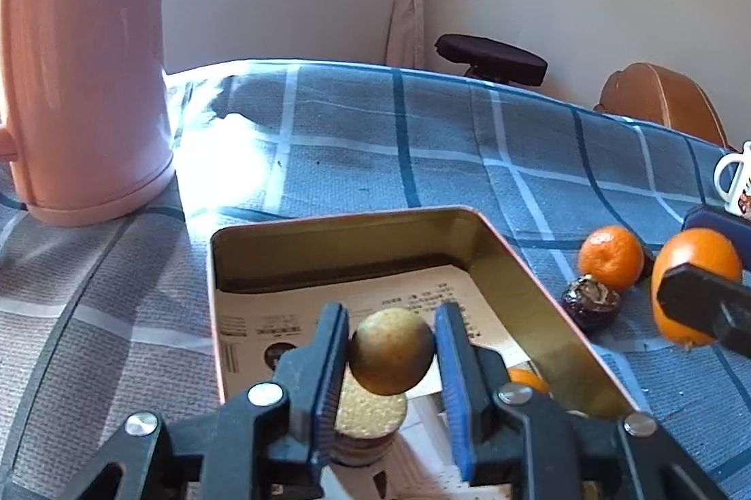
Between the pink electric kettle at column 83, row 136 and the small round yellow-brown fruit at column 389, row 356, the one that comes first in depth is the small round yellow-brown fruit.
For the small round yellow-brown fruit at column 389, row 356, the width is 2.3 cm.
